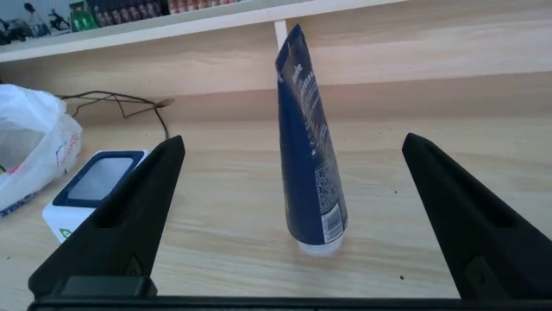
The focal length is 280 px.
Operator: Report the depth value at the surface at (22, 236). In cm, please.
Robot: about 36.9 cm
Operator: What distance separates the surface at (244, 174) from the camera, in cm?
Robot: about 37.6 cm
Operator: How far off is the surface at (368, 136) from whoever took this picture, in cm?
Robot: about 39.0 cm
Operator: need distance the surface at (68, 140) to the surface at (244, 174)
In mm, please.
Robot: about 321 mm
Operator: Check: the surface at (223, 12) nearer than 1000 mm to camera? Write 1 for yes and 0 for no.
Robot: 1
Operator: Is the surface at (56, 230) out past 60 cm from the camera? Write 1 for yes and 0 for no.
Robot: 0
